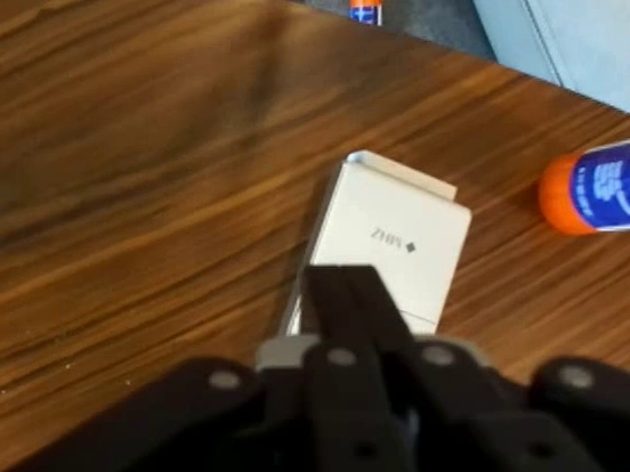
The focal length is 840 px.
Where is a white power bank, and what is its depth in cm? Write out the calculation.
Pixel: (394, 242)
Endpoints: (320, 214), (456, 268)
Size in pixels = √((456 − 320)² + (268 − 214)²) = 146 px
Actual size ≈ 4.5 cm
Distance = focal length × actual size ÷ size in pixels = 840 × 4.5 ÷ 146 = 25.9 cm
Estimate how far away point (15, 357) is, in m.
0.240
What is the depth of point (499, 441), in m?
0.100
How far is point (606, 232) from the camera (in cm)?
26.4
